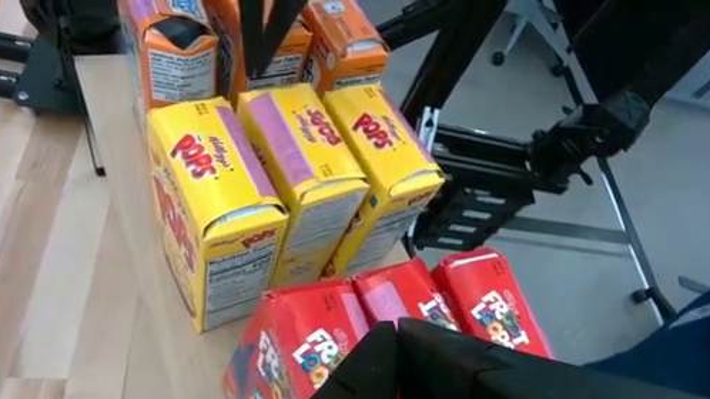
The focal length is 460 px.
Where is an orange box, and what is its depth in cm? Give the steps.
Position in the image: (350, 52)
Endpoints: (311, 47), (385, 47)
Span in the image = 385 - 311 = 74 px
Actual span ~ 4.6 cm
Depth = focal length * actual span / span in the image = 460 * 4.6 / 74 = 28.6 cm
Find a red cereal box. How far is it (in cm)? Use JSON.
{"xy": [472, 275], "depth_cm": 22.4}
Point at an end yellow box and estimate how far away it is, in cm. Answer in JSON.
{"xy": [402, 171], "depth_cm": 25.0}
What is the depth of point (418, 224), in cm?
70.7
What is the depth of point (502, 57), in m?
2.410
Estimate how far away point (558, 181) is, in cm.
67.2
